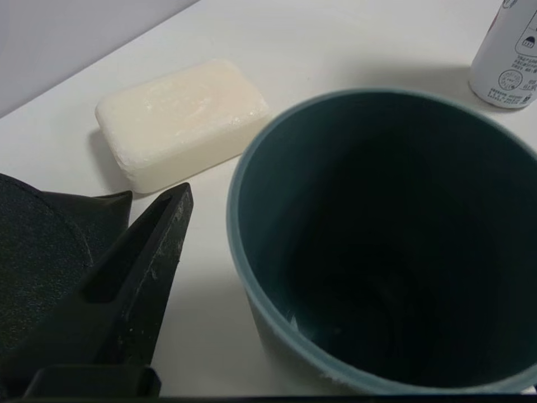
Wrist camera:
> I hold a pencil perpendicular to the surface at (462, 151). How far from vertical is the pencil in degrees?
around 83 deg
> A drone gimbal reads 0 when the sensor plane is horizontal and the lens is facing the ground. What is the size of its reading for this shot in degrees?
around 35 deg
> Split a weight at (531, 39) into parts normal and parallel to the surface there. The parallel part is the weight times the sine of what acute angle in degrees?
around 88 deg
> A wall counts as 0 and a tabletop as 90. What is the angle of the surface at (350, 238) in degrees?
around 7 deg
